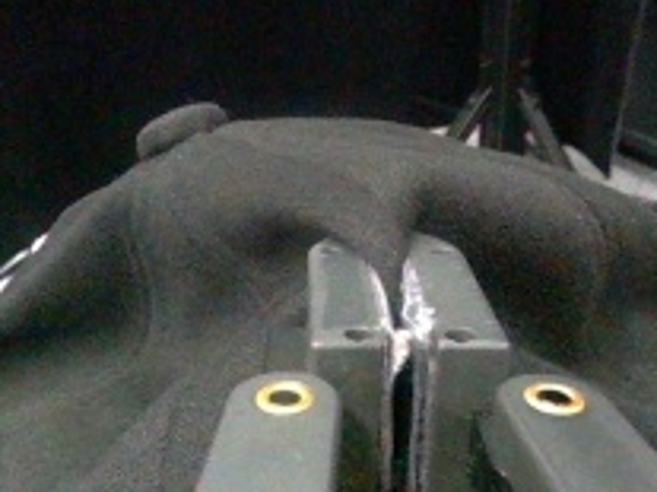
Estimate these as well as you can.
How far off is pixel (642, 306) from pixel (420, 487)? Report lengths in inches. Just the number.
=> 3.1
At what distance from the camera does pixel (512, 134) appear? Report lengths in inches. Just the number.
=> 66.2
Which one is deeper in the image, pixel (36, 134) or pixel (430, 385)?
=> pixel (36, 134)
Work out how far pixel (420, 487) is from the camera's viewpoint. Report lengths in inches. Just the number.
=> 3.3
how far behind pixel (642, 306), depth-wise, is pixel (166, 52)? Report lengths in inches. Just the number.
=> 41.5
